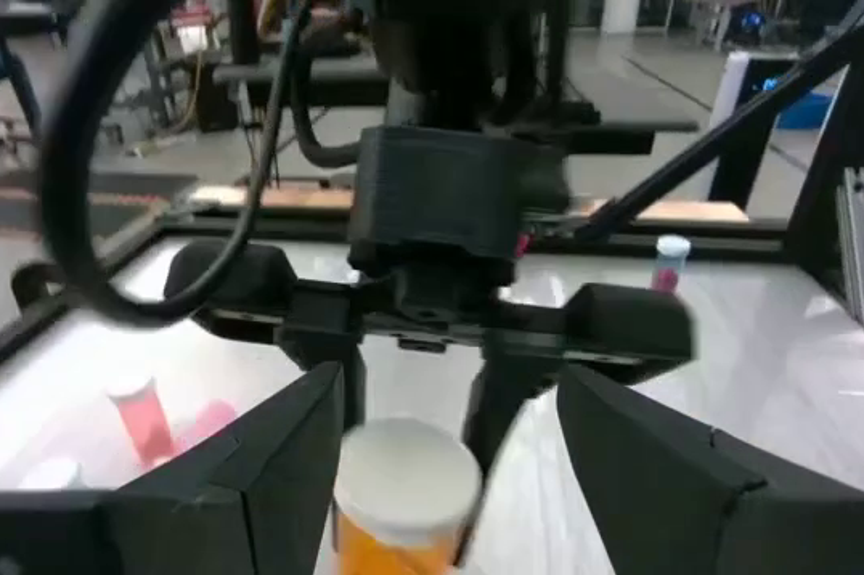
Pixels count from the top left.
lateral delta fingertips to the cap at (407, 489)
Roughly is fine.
left 1 cm

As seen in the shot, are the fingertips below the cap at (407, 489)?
no

